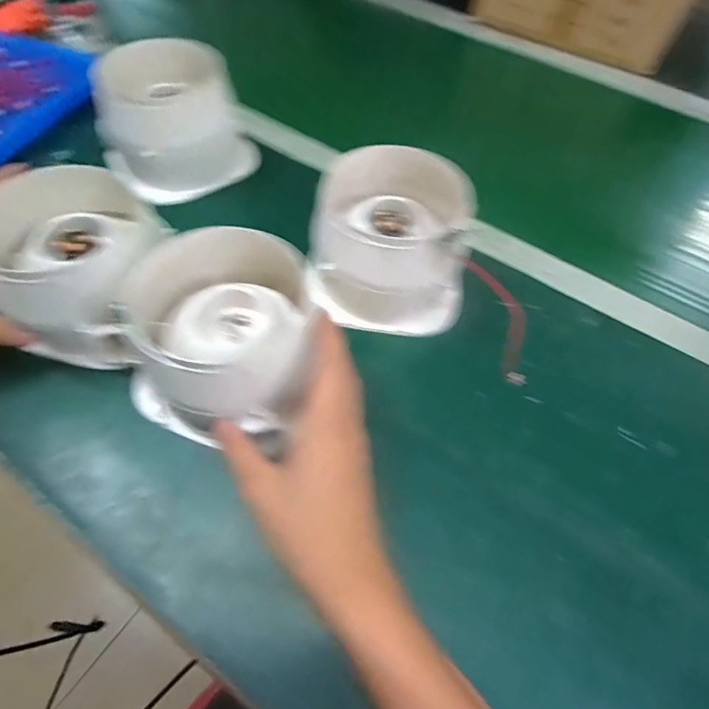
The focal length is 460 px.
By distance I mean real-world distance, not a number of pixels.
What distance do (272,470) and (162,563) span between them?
0.318 feet

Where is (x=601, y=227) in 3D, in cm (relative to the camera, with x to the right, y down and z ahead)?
(41.3, -21.2, 75.8)

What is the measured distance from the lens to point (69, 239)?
0.345 m

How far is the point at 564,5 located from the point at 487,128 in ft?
0.639

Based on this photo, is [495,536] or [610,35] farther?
[610,35]

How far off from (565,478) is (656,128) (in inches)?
24.12

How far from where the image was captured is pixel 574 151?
71.9 centimetres

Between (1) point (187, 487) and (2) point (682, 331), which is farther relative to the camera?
(2) point (682, 331)

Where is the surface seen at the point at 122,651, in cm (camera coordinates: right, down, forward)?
(-44.4, 56.9, 90.5)

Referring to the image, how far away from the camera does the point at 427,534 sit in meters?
0.322

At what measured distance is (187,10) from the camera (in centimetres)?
103.8

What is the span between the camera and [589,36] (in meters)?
0.680

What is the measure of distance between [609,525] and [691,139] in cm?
64.6

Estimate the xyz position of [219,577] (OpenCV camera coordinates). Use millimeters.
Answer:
(-84, 138, 291)

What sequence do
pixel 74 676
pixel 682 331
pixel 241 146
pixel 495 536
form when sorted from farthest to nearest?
pixel 74 676
pixel 241 146
pixel 682 331
pixel 495 536

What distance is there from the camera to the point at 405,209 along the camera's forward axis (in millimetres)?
385

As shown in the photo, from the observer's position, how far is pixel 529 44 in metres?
0.682

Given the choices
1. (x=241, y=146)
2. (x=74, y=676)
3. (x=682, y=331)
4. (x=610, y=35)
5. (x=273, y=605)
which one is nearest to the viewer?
(x=273, y=605)

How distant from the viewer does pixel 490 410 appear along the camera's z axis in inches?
14.26

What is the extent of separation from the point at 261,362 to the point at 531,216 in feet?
2.119

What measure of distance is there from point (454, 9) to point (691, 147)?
43.9cm

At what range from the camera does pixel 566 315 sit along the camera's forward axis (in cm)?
42.4

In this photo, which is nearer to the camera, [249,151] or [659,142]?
[249,151]
